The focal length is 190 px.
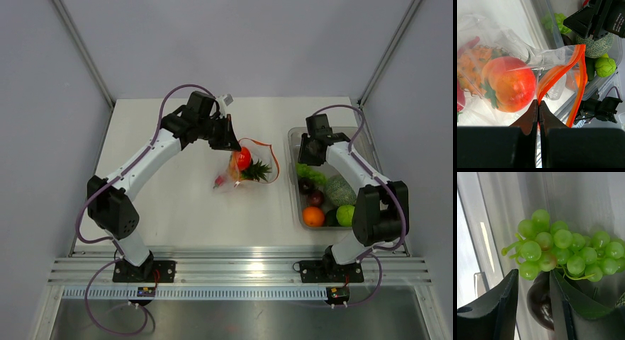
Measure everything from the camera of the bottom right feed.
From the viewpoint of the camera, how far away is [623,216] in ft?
0.724

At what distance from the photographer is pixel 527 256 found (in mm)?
168

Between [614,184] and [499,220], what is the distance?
13.9 centimetres

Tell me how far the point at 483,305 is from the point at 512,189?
0.550 ft

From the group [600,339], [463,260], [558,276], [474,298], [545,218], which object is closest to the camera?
[600,339]

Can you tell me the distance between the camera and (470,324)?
4.4 centimetres

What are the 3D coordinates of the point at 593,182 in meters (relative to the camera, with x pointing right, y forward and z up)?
(0.059, 0.209, 0.081)

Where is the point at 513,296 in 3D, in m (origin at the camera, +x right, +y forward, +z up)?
(-0.016, 0.111, -0.024)

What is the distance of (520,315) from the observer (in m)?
0.277

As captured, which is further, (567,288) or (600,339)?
(567,288)

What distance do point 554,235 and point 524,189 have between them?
0.232 ft

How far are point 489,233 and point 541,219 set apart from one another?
0.082 metres

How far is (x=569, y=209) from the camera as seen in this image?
8.69 inches

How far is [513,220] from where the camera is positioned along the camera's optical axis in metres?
0.228

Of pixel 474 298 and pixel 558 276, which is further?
pixel 474 298

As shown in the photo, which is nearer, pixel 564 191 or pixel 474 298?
pixel 564 191

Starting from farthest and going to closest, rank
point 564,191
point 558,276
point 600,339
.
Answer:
1. point 564,191
2. point 558,276
3. point 600,339

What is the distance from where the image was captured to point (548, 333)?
287 mm

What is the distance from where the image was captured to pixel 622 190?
21.1 centimetres

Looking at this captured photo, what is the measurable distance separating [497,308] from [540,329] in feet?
0.748

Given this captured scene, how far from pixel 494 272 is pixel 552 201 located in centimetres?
12.0

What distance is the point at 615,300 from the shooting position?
26.1 centimetres

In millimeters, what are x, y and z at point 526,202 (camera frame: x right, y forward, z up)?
(-18, 220, 62)
